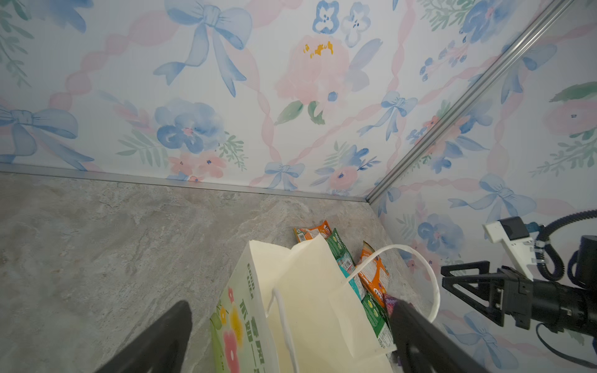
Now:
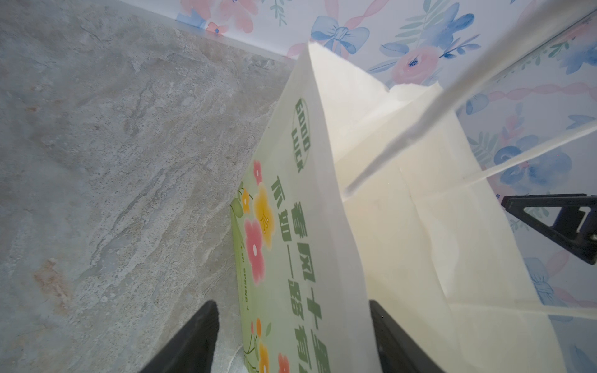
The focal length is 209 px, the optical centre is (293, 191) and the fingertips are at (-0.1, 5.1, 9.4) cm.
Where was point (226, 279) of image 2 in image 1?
out of view
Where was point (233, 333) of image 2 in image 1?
out of view
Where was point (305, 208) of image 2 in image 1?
[256, 320]
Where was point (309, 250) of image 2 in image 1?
[260, 345]
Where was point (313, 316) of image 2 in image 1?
out of view
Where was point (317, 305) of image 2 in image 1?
out of view
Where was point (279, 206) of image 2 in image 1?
[245, 318]
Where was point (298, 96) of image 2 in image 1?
[247, 262]
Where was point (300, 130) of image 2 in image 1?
[250, 277]
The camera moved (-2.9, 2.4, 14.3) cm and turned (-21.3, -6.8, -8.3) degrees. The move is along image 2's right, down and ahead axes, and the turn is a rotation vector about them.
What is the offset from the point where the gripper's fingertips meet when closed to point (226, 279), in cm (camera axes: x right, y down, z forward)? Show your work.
Same point in image 1: out of view, so can't triangulate
Depth by eye ≈ 29.5 cm
Right of the camera ≈ -9.4 cm
Down from the camera ≈ 11.7 cm
From the fingertips = (right, down, depth) − fingertips = (-9.4, 11.7, 29.5) − (-0.1, 5.1, 9.4) = (-9.3, 6.6, 20.1) cm
Between the fingers? no
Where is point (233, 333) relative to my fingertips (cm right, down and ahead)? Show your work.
Same point in image 1: out of view, so can't triangulate
Depth by eye ≈ 27.8 cm
Right of the camera ≈ -8.0 cm
Down from the camera ≈ 17.6 cm
From the fingertips = (right, down, depth) − fingertips = (-8.0, 17.6, 27.8) − (-0.1, 5.1, 9.4) = (-7.9, 12.5, 18.4) cm
Between the fingers? no
